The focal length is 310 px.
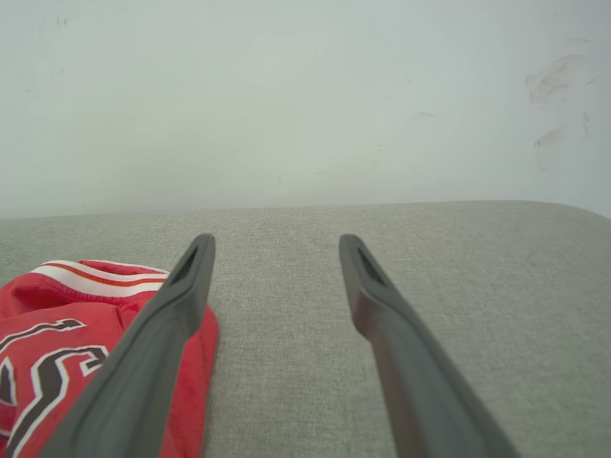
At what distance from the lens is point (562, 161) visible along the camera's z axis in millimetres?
547

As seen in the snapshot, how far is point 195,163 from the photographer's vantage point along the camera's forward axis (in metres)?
0.531

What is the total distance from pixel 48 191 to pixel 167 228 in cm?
40.6

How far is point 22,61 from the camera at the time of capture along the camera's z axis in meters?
0.437

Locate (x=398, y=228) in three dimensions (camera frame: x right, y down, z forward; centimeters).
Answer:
(9.6, -0.1, 33.6)

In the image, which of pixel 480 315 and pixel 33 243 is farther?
pixel 33 243

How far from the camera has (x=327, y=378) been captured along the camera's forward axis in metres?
0.186

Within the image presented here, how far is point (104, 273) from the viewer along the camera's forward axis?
20.4 cm

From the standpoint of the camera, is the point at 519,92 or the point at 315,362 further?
the point at 519,92

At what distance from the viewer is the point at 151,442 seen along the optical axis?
0.189ft

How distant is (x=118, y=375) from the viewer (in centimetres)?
5.8

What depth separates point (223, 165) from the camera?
21.04 inches

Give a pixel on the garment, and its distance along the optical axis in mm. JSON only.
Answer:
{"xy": [26, 356], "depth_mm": 117}

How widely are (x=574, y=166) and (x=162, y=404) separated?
702 mm

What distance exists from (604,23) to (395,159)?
33.7 centimetres

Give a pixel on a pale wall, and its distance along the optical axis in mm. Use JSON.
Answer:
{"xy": [274, 96], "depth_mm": 481}

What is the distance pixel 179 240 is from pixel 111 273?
0.351 feet

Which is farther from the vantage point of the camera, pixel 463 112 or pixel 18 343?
pixel 463 112

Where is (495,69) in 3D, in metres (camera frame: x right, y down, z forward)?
(0.279, -0.235, 0.475)
